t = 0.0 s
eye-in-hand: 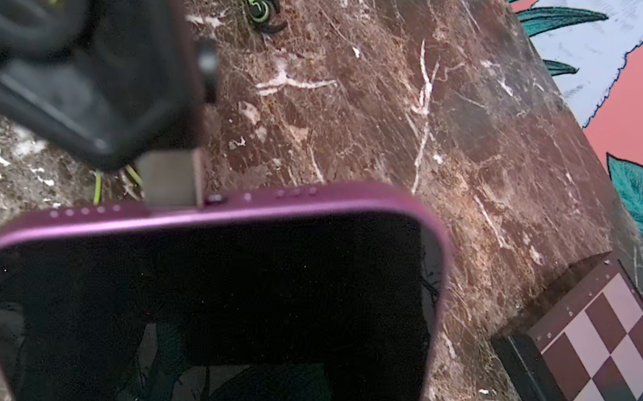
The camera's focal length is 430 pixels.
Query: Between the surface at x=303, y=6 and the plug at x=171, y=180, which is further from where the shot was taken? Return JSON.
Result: {"result": "surface at x=303, y=6"}
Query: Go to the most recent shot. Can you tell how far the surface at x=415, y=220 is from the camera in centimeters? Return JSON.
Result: {"result_cm": 6.0}
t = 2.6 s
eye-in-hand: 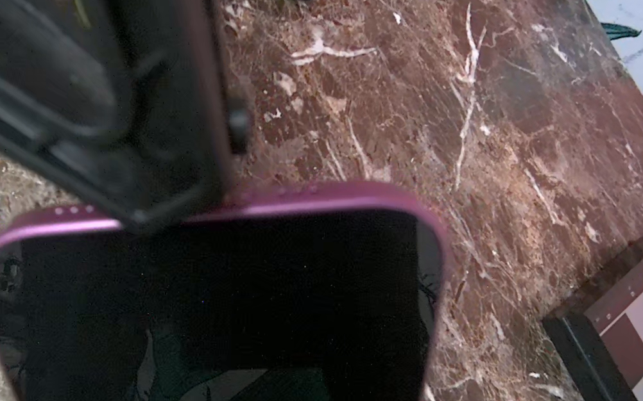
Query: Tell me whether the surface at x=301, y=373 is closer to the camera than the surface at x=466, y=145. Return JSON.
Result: {"result": true}
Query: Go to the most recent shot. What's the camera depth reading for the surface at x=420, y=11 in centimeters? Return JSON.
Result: {"result_cm": 36.8}
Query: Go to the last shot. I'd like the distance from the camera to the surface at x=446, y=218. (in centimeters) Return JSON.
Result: {"result_cm": 30.5}
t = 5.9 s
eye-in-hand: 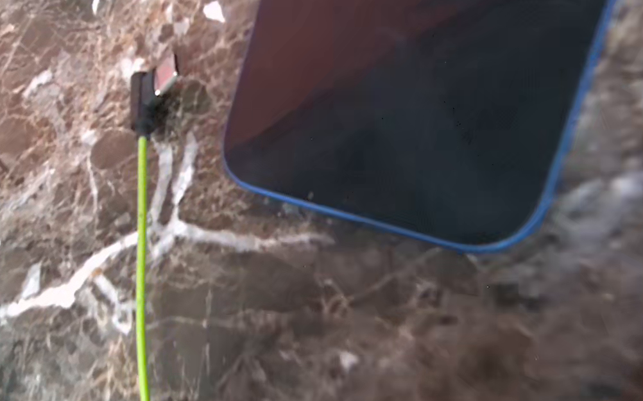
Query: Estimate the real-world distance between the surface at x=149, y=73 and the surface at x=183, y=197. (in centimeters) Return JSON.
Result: {"result_cm": 3.7}
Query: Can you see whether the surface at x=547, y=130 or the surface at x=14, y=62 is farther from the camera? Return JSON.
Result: {"result": "surface at x=14, y=62"}
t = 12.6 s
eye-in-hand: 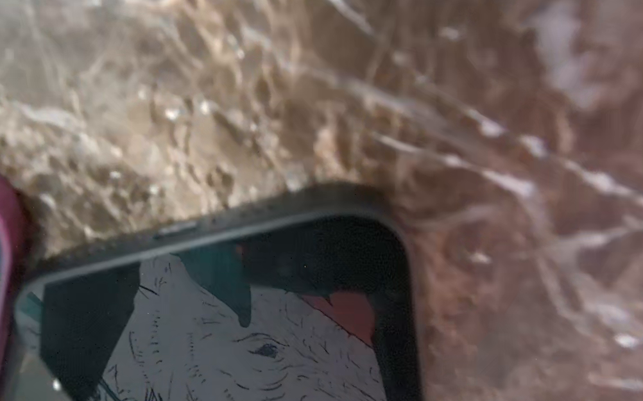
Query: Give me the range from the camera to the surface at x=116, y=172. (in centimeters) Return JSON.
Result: {"result_cm": 6.4}
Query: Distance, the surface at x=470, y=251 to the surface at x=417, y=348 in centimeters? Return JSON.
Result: {"result_cm": 2.1}
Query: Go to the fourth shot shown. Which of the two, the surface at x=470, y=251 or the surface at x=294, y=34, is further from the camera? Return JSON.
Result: {"result": "surface at x=470, y=251"}
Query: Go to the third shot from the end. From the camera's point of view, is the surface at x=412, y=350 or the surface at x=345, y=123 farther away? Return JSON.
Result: {"result": "surface at x=345, y=123"}
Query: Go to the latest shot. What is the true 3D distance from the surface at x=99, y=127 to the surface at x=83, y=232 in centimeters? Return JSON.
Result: {"result_cm": 2.0}
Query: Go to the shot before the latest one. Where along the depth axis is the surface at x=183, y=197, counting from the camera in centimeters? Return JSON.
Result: {"result_cm": 11.9}
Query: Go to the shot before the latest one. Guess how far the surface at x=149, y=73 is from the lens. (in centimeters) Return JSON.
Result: {"result_cm": 12.3}
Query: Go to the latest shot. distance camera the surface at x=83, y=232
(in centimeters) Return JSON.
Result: {"result_cm": 6.9}
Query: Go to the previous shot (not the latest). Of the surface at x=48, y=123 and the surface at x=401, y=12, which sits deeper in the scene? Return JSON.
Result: {"result": "surface at x=48, y=123"}
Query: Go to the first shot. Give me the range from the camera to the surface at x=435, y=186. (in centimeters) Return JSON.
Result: {"result_cm": 35.5}
